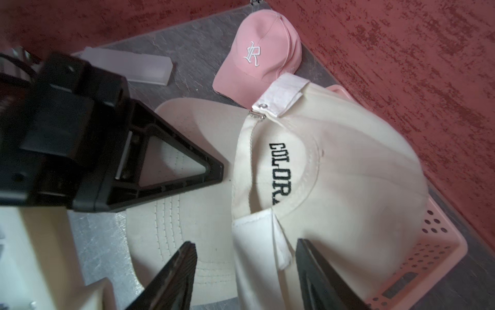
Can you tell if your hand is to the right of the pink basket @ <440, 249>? No.
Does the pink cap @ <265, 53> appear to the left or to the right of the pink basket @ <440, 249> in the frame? Left.
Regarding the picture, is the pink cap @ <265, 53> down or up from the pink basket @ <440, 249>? Up.
